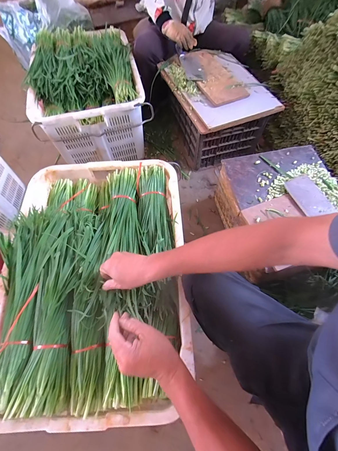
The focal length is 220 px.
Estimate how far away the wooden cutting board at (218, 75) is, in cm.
100.7
